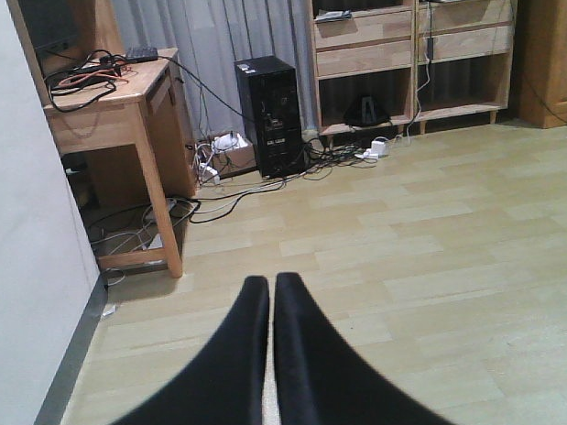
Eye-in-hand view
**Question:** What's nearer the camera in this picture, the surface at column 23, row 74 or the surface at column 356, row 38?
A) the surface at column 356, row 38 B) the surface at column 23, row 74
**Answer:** B)

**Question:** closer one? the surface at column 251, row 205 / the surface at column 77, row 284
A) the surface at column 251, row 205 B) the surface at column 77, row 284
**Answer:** B)

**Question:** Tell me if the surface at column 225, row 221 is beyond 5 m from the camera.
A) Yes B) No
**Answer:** B)

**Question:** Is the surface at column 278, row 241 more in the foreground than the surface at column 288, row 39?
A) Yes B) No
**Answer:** A)

